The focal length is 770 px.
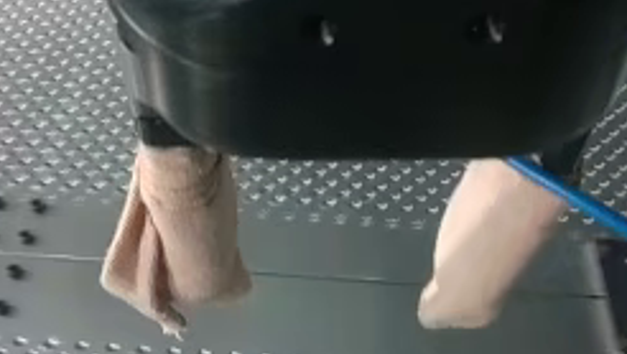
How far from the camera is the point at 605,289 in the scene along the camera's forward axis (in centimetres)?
52.8

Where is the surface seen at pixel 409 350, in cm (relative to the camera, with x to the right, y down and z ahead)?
(6.3, 11.4, 50.2)

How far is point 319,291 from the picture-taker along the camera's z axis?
0.516 metres

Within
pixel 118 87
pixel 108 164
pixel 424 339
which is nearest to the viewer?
pixel 424 339

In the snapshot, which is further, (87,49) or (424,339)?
(87,49)

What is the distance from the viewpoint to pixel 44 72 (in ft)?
2.179

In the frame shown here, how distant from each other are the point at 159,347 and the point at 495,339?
22.1 cm

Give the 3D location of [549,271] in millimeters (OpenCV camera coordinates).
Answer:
(163, 65, 536)

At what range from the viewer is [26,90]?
2.103 feet

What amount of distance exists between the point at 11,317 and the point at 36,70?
0.808 ft

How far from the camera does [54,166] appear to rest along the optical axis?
22.60 inches

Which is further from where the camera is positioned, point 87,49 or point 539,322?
point 87,49

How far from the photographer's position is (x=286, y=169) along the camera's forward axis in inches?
23.10

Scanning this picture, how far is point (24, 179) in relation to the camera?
0.577 metres

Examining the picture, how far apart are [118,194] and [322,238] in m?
0.162

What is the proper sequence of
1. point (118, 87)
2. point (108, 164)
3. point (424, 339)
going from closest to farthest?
1. point (424, 339)
2. point (108, 164)
3. point (118, 87)

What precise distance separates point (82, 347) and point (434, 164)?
289 millimetres

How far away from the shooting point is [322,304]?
51.4cm

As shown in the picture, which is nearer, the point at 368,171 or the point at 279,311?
the point at 279,311

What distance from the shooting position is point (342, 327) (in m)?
0.505

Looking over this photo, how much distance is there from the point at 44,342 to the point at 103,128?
0.608 feet

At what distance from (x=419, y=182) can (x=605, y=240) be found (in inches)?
5.42

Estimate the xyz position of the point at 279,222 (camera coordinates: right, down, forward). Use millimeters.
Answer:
(-24, 33, 549)
